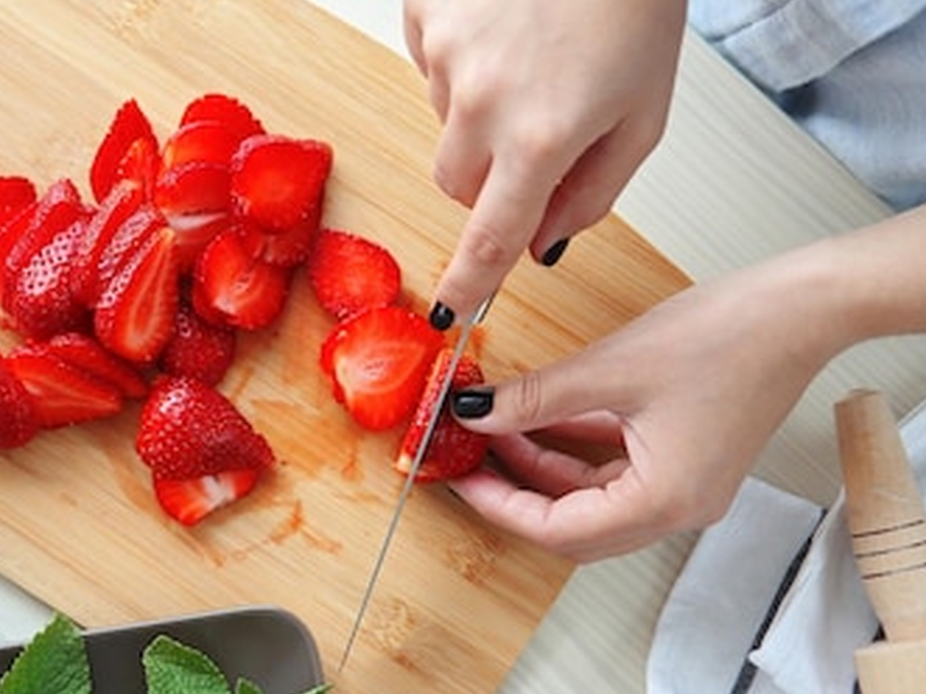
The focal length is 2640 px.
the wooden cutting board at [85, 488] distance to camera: 81.0 centimeters
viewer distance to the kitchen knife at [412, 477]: 79.3 centimeters
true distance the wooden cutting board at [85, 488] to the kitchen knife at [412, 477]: 10.0 centimeters
